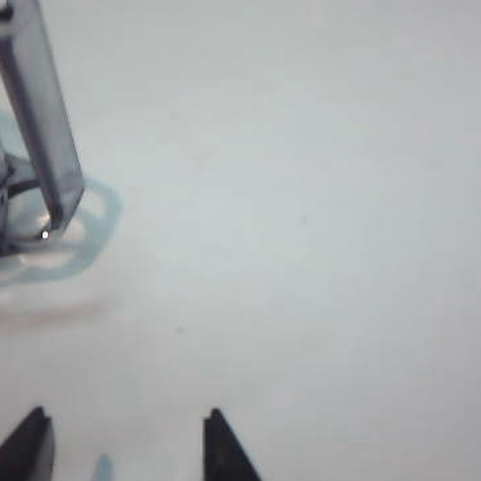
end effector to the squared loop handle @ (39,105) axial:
6.0 cm
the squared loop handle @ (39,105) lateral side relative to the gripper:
left
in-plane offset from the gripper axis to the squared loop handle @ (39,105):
left by 2.4 cm, up by 3.0 cm
